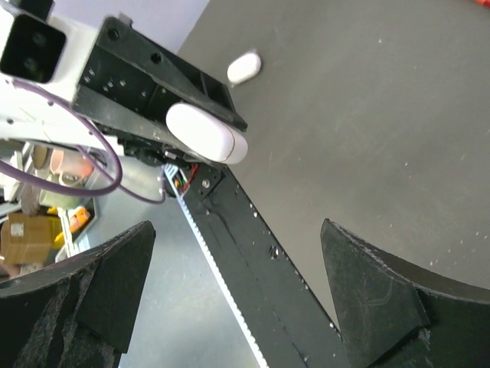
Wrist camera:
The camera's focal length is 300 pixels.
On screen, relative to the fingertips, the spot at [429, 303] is lower.
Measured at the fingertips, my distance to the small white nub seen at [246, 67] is 16.6 inches.
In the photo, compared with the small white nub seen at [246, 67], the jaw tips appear lower.
